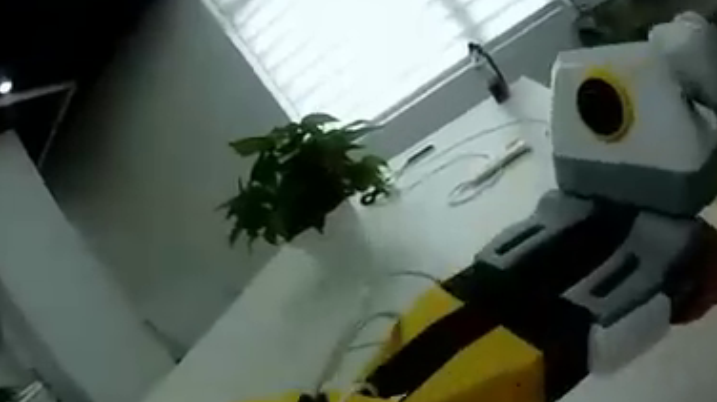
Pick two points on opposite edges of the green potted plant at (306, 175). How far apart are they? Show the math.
Actual size ≈ 34.4 cm
Opposite edges: (227, 201), (375, 154)
Size in the image = sqrt((375 - 227)^2 + (201 - 154)^2) = 155 px
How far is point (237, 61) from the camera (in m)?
2.471
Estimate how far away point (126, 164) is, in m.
3.098
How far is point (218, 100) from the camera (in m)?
2.614
